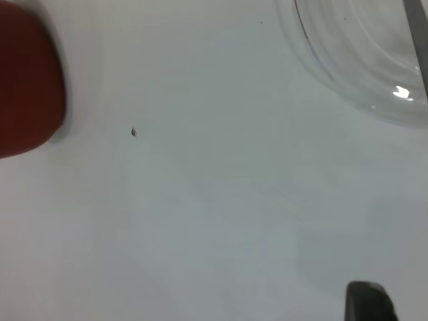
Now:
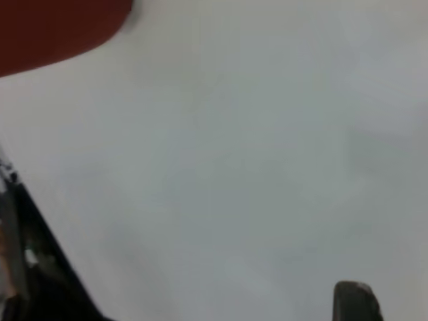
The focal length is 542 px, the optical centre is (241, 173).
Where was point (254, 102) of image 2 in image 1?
[149, 227]
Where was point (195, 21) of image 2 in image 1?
[112, 152]
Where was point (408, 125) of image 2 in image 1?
[259, 275]
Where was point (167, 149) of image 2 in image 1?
[69, 247]
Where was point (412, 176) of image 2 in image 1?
[259, 315]
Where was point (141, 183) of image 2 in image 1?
[39, 272]
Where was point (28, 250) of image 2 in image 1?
out of view
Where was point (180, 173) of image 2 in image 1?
[77, 270]
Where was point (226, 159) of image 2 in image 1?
[120, 268]
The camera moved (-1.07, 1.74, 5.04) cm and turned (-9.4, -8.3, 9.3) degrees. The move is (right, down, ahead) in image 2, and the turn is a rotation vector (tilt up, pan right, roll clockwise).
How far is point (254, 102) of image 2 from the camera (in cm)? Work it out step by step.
In image 1: (149, 227)
Lens distortion: small
Without the rotation = (149, 227) rotated by (9.4, 8.3, -9.3) degrees = (231, 146)
Parallax in y = 146 - 102 = 44 px
Pixels from centre = 146 - 173 = -27 px
Depth = (focal length * move down - pixels from centre * move ahead) / parallax = (542 * 1.74 - (-27) * 5.04) / 44 = (943.08 - (-136.08)) / 44 = 1079.16 / 44 = 24.5 cm
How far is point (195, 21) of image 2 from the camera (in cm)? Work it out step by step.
In image 1: (112, 152)
Lens distortion: small
Without the rotation = (112, 152) rotated by (9.4, 8.3, -9.3) degrees = (182, 78)
Parallax in y = 78 - 21 = 57 px
Pixels from centre = 78 - 173 = -95 px
Depth = (focal length * move down - pixels from centre * move ahead) / parallax = (542 * 1.74 - (-95) * 5.04) / 57 = (943.08 - (-478.8)) / 57 = 1421.88 / 57 = 24.9 cm
